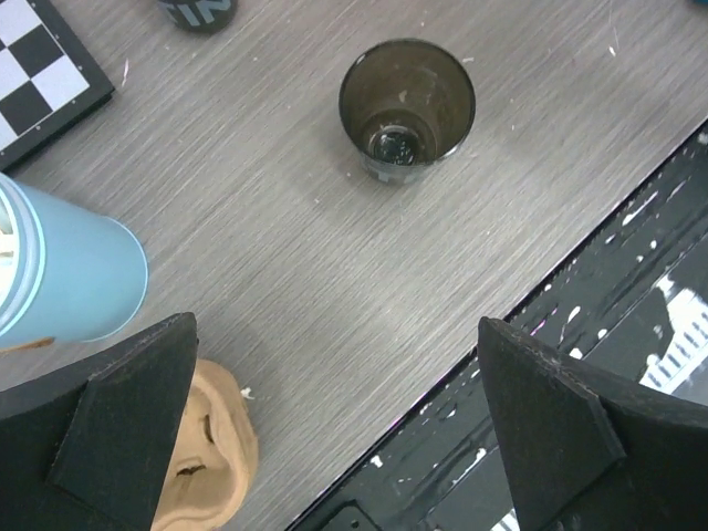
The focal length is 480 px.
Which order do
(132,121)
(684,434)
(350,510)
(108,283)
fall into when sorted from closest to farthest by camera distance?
(684,434)
(108,283)
(350,510)
(132,121)

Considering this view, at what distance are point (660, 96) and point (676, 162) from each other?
58 mm

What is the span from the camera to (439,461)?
0.375 metres

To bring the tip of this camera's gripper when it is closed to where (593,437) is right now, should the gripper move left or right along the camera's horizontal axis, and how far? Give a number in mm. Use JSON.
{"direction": "right", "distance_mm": 47}

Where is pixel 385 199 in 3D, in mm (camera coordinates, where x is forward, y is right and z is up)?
(399, 26, 55)

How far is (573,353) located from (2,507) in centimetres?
39.4

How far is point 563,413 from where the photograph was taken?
93mm

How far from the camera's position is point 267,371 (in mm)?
383

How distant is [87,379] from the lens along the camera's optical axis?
89 millimetres

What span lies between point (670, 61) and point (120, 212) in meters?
0.488

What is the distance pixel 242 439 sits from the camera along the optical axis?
30.5 centimetres

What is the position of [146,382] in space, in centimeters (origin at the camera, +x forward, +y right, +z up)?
(11.0, -4.9, -2.7)

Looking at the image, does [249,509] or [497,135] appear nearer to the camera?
[249,509]

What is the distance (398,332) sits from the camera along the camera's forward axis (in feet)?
1.271

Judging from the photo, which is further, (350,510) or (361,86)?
(350,510)

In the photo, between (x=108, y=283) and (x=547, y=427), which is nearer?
(x=547, y=427)

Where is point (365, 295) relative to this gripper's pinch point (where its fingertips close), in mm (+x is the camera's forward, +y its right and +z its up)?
(241, 15, -6)

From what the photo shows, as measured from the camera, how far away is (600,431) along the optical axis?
8.0cm

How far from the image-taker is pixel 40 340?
0.297m

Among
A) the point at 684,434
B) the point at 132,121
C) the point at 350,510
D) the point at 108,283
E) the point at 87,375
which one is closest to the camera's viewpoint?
the point at 684,434

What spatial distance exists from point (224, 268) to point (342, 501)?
209 mm

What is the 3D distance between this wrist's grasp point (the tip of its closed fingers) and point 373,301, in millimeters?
242

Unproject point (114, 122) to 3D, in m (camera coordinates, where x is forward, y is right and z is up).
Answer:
(0.405, -0.206, 0.123)

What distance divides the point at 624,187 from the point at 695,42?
146mm

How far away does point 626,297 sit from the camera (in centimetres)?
39.1

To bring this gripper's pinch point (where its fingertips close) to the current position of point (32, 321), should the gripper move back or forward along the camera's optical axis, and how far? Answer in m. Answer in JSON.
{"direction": "forward", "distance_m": 0.117}

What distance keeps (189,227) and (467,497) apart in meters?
0.310
